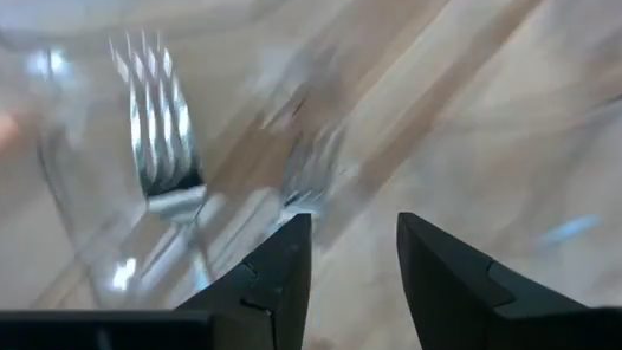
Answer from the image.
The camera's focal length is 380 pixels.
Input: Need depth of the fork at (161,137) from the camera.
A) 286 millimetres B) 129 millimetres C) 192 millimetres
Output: C) 192 millimetres
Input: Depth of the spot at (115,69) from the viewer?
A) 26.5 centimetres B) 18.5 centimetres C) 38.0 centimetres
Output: B) 18.5 centimetres
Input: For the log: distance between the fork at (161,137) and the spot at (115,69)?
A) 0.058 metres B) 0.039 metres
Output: B) 0.039 metres
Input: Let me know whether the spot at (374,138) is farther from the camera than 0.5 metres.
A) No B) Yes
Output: A) No
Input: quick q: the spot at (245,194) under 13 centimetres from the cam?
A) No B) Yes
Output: A) No
